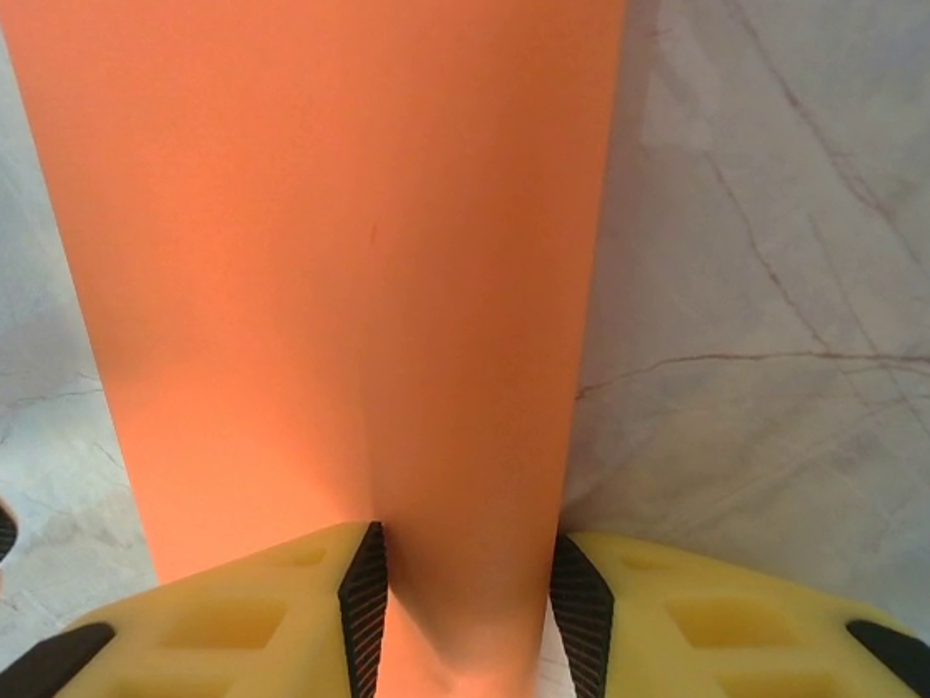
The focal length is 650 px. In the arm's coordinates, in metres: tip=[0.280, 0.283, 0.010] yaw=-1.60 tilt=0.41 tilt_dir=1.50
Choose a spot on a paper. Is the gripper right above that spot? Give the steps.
Paper: pixel (342, 208)
Going straight down, the gripper lands at: (476, 554)
Error right in the image ~ -0.017 m
Error up in the image ~ 0.049 m
Image right, in the arm's axes = (cos(yaw), sin(yaw)) = (cos(-1.60), sin(-1.60)) = (-0.029, -1.000)
Image up, in the arm's axes = (-sin(yaw), cos(yaw)) = (1.000, -0.029)
Move = error right * image right + error up * image up = -0.017 * (-0.029, -1.000) + 0.049 * (1.000, -0.029) = (0.049, 0.016) m
New position = tip + move = (0.280, 0.283) + (0.049, 0.016) = (0.329, 0.299) m
Length of the move = sqrt(0.049**2 + 0.016**2) = 0.052 m
Lined up (within 0.02 m)? 0.052 >= 0.02, so no
